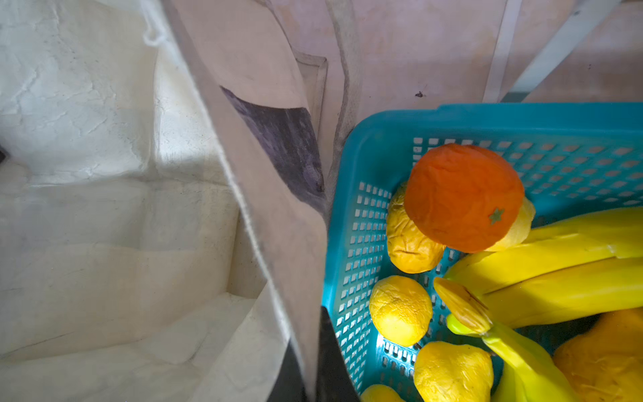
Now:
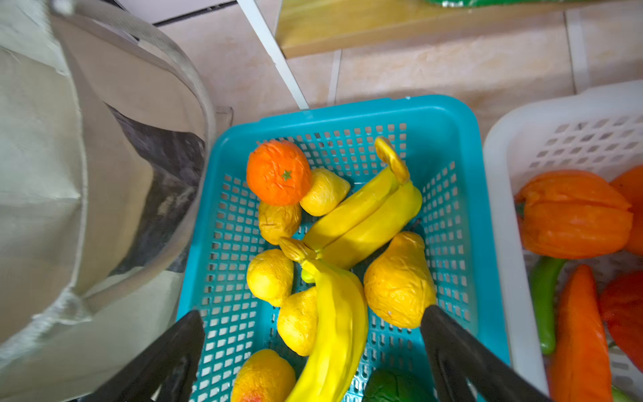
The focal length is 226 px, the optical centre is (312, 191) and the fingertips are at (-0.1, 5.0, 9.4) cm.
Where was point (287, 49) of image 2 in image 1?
out of view
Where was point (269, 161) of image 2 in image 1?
[475, 193]
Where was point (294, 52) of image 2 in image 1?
out of view
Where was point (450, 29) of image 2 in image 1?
out of view
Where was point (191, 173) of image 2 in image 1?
[313, 171]
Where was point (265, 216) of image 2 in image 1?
[403, 239]
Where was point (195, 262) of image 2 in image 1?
[329, 301]
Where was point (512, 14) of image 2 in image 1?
out of view
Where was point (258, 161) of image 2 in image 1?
[452, 189]
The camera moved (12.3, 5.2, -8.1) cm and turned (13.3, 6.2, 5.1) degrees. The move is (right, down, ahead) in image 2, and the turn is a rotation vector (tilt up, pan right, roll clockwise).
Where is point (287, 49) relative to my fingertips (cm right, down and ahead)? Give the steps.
Match in image 1: out of view, so can't triangulate
Depth by eye: about 18.4 cm
Right of the camera: about -2.0 cm
Down from the camera: about -10.8 cm
Offset = (right, down, depth) - fingertips = (-2.0, -10.8, 18.4) - (-0.1, 5.0, 9.4) = (-1.9, -15.8, 9.0) cm
Between the fingers? no
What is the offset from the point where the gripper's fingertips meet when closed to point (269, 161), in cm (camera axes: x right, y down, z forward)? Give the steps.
Match in image 1: (475, 193)
Lens distortion: small
With the camera's turn undone = (475, 193) rotated by (-13.3, -6.2, -5.1) degrees = (445, 232)
Parallax in x = 445 - 269 = 176 px
Pixels from centre = 445 - 312 = 133 px
Depth = (focal length * move right - pixels from centre * move ahead) / parallax = (226 * 12.3 - 133 * (-8.1)) / 176 = (2779.8 - (-1077.3)) / 176 = 3857.1 / 176 = 21.9 cm
Right of the camera: about -4.1 cm
Down from the camera: about -2.7 cm
Offset = (right, down, depth) - fingertips = (-4.1, -2.7, 21.9) - (-0.1, 5.0, 9.4) = (-4.0, -7.7, 12.5) cm
Between the fingers? no
